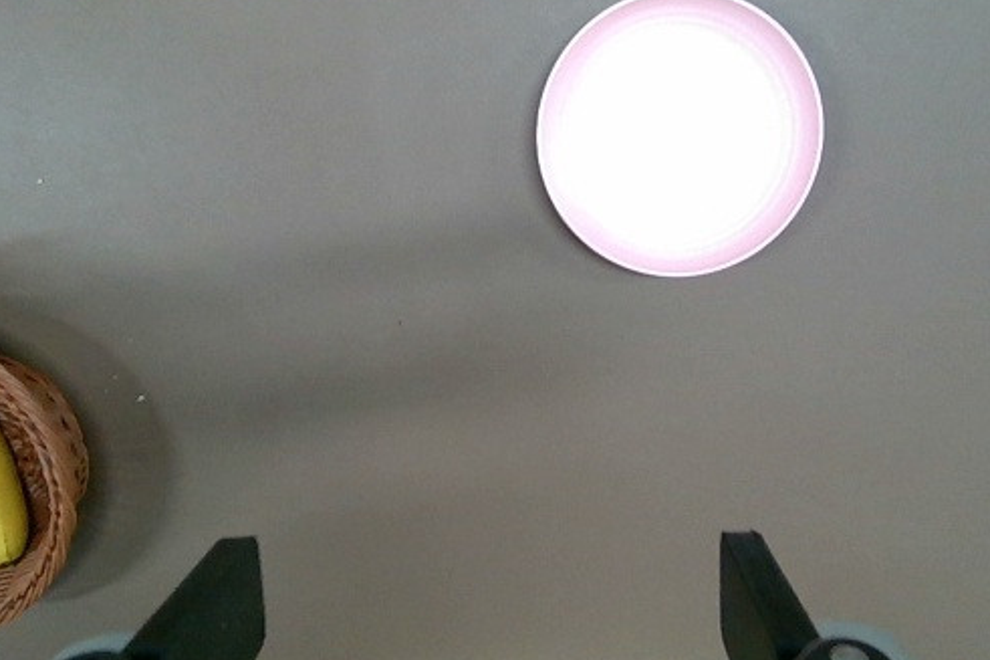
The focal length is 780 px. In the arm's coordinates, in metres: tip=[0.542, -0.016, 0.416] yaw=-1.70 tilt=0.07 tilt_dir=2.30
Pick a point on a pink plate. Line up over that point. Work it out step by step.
Pink plate: at (678, 132)
Going straight down, the gripper lands at: (548, 248)
Gap right in the image ≈ 0.094 m
Gap up in the image ≈ 0.084 m
Image right, in the arm's axes = (cos(yaw), sin(yaw)) = (cos(-1.70), sin(-1.70)) = (-0.129, -0.992)
Image up, in the arm's axes = (-sin(yaw), cos(yaw)) = (0.992, -0.129)
Move = gap right × image right + gap up × image up = 0.094 × (-0.129, -0.992) + 0.084 × (0.992, -0.129) = (0.071, -0.104) m
New position = tip + move = (0.542, -0.016) + (0.071, -0.104) = (0.613, -0.120) m
Length of the move = √(0.071² + (-0.104)²) = 0.126 m
Already lined up (within 0.02 m)? 0.126 ≥ 0.02, so no
